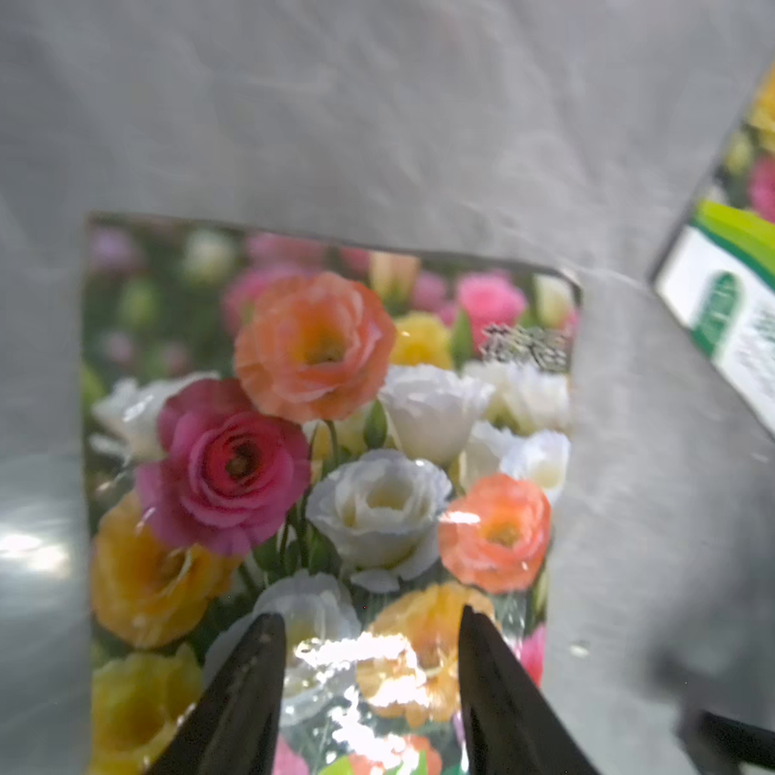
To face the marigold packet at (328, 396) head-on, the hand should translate 0.4 inches left and 1.8 inches up.
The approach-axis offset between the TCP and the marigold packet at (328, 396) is 0.7 inches.
